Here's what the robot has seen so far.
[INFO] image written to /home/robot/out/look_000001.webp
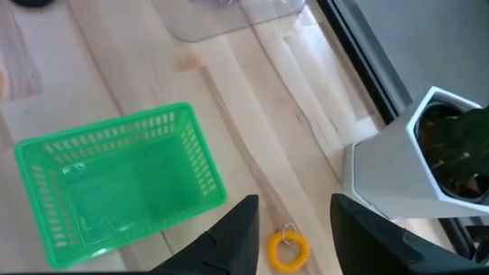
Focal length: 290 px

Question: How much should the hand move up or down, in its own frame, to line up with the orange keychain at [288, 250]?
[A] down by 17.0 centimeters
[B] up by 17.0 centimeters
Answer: [A] down by 17.0 centimeters

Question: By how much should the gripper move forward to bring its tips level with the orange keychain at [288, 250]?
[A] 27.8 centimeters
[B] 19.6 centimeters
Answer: [B] 19.6 centimeters

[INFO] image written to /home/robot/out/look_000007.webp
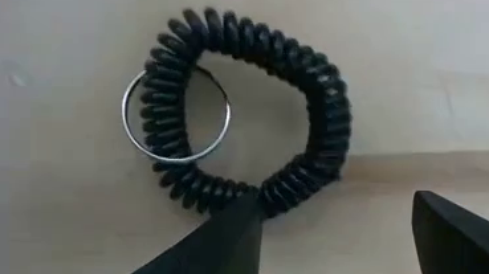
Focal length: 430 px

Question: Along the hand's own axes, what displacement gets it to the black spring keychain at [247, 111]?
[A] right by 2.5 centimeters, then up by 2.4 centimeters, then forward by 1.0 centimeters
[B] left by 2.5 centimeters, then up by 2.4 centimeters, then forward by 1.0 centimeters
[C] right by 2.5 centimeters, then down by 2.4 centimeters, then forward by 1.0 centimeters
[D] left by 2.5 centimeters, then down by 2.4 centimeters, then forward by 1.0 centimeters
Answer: [B] left by 2.5 centimeters, then up by 2.4 centimeters, then forward by 1.0 centimeters

